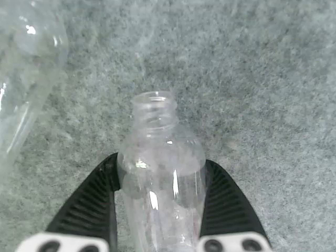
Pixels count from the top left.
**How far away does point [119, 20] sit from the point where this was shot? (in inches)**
4.7 inches, roughly.

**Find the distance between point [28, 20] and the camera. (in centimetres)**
11.5 centimetres from the camera.

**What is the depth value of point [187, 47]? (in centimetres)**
That's 12.6 centimetres.

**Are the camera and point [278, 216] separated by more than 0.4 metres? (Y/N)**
N

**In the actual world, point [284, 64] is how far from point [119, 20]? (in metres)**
Just about 0.092 metres.

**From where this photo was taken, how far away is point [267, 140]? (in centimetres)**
14.6 centimetres from the camera.

